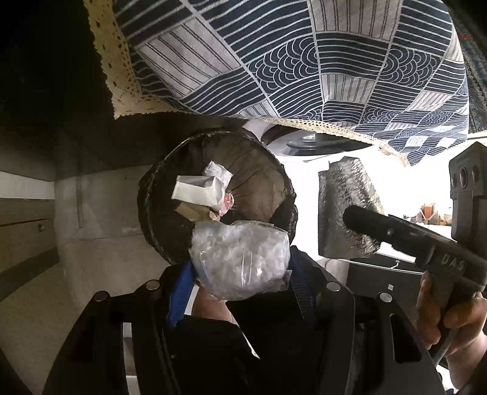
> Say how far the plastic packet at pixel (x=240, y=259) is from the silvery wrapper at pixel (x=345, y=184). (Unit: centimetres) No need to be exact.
roughly 10cm
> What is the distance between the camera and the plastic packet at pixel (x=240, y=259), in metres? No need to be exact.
roughly 0.09m
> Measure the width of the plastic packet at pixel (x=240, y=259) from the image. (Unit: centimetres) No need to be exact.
roughly 5cm
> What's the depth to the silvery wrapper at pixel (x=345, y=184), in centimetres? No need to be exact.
roughly 13cm
